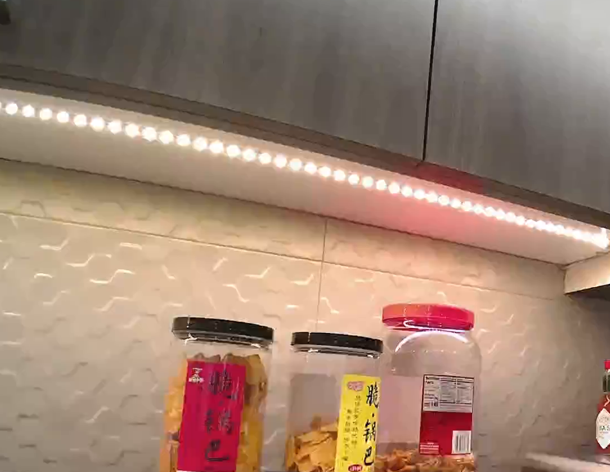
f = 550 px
Q: distance between the spot at pixel column 47, row 410 and the spot at pixel column 134, row 154? I need it in millimetres. Roughly is fine. Tell me briefly. About 307 mm, straight-line.
From this vantage point, how far off is the spot at pixel column 358, row 462? I need it in millimetres. Roughly is fine. Use a full sentence. The spot at pixel column 358, row 462 sits about 512 mm away.
camera to the spot at pixel column 378, row 28 distance pls
I need it in millimetres. Roughly is fine. Tell me briefly. It's about 467 mm away.
What's the distance between the spot at pixel column 378, row 28 and the spot at pixel column 520, row 407? I need it in millimetres. Roughly is fine. Tell me briefly. I get 614 mm.
I want to know how far the spot at pixel column 520, row 407 is from the camera. I need it in millimetres. Roughly is fine. Tell me briefly. Around 797 mm.
What is the depth value of the spot at pixel column 433, row 449? I need it in millimetres. Roughly is fine. Tell me briefly. Its depth is about 589 mm.
Find the distance between the spot at pixel column 47, row 410 and the camera. I need it in millimetres. Roughly is fine. Tell me briefly. That's 652 mm.
